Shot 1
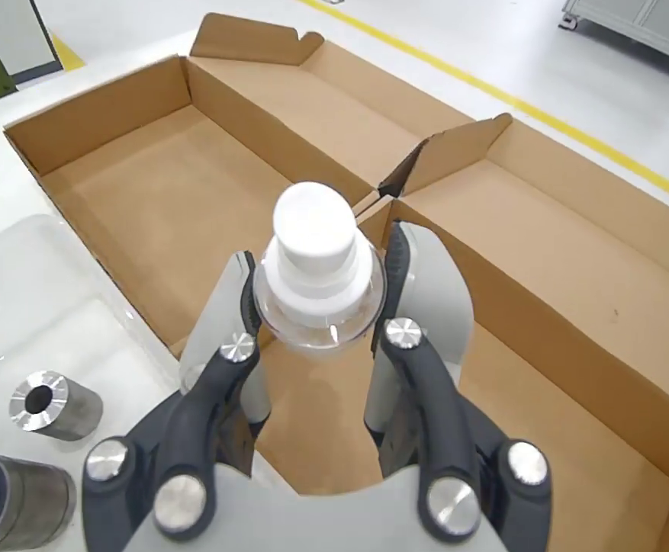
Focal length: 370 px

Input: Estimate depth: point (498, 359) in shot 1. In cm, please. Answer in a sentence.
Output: Point (498, 359) in shot 1 lies at roughly 31.3 centimeters from the camera.
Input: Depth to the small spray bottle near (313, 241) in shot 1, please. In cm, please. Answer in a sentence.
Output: The range from the camera to the small spray bottle near (313, 241) in shot 1 is 8.2 centimeters.
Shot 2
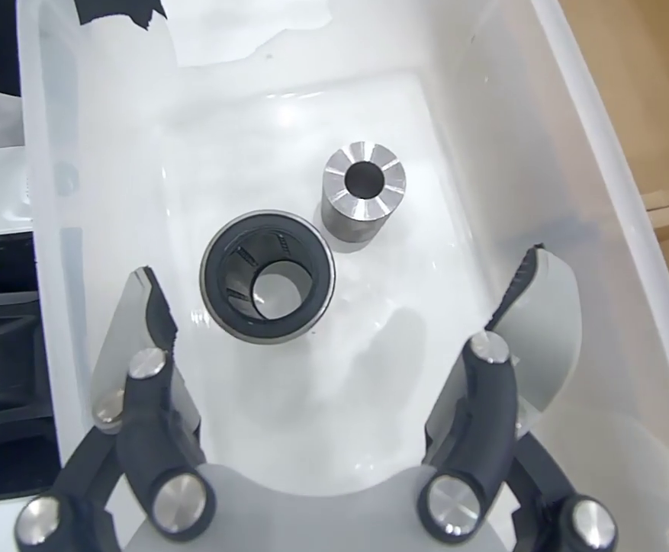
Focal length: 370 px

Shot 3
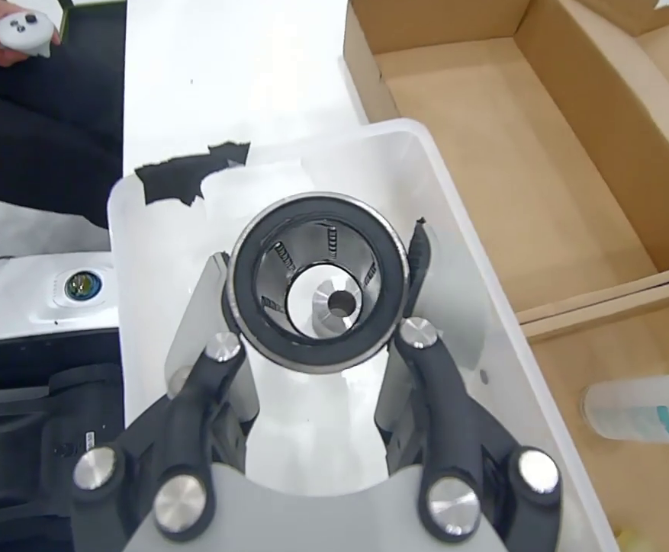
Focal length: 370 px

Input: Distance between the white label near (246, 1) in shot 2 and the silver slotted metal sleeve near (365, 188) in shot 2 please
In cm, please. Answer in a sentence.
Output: Measured in 3D, the distance from the white label near (246, 1) in shot 2 to the silver slotted metal sleeve near (365, 188) in shot 2 is 9.8 centimeters.
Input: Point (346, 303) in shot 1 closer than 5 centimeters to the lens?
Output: nope
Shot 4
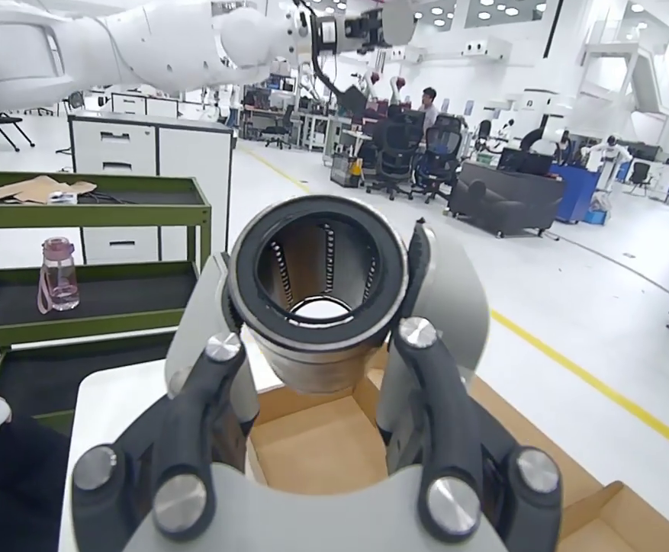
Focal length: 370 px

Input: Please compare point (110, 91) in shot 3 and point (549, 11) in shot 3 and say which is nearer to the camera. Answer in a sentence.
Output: When point (110, 91) in shot 3 and point (549, 11) in shot 3 are compared by distance to the camera, the closer is point (549, 11) in shot 3.
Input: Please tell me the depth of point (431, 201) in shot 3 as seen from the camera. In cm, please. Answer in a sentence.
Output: Along the camera's viewing axis, point (431, 201) in shot 3 is 23.0 centimeters out.
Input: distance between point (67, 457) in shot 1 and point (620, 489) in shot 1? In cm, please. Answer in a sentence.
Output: The distance of point (67, 457) in shot 1 from point (620, 489) in shot 1 is about 40.8 centimeters.
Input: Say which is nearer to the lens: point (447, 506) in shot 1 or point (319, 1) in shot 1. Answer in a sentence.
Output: Between point (447, 506) in shot 1 and point (319, 1) in shot 1, the one closer to the camera is point (447, 506) in shot 1.
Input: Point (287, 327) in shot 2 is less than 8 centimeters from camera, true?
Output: nope
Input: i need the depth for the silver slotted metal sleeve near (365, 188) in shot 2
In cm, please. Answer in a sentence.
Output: The silver slotted metal sleeve near (365, 188) in shot 2 is at a depth of 16.4 centimeters.
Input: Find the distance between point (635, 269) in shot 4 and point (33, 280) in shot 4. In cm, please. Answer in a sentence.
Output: Point (33, 280) in shot 4 lies at a distance from point (635, 269) in shot 4 of about 419.7 centimeters.
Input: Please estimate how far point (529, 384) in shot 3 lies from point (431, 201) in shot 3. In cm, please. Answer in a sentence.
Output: The direct distance between point (529, 384) in shot 3 and point (431, 201) in shot 3 works out to 11.8 centimeters.
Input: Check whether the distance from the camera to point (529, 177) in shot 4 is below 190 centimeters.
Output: nope
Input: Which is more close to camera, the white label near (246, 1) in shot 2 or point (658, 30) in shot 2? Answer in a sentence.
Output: Weighing the white label near (246, 1) in shot 2 against point (658, 30) in shot 2 for camera distance, the nearer is the white label near (246, 1) in shot 2.
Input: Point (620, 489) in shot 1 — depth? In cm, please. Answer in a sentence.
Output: From where the picture was taken, point (620, 489) in shot 1 is about 26.5 centimeters away.
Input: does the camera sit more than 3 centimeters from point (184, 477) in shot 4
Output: yep
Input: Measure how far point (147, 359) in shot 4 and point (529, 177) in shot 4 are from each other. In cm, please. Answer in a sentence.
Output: Measured in 3D, the distance from point (147, 359) in shot 4 to point (529, 177) in shot 4 is 338.4 centimeters.
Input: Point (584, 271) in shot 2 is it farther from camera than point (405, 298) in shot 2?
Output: nope
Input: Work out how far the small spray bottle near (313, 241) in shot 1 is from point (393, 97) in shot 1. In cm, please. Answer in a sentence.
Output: The distance separating the small spray bottle near (313, 241) in shot 1 and point (393, 97) in shot 1 is roughly 49.6 centimeters.
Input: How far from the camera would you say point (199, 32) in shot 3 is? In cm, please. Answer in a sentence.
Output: Seen from the camera, point (199, 32) in shot 3 lies at a depth of 38.3 centimeters.
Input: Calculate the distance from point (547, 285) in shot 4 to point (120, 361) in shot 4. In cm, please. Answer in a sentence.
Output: The estimated distance from point (120, 361) in shot 4 to point (547, 285) in shot 4 is 266.8 centimeters.
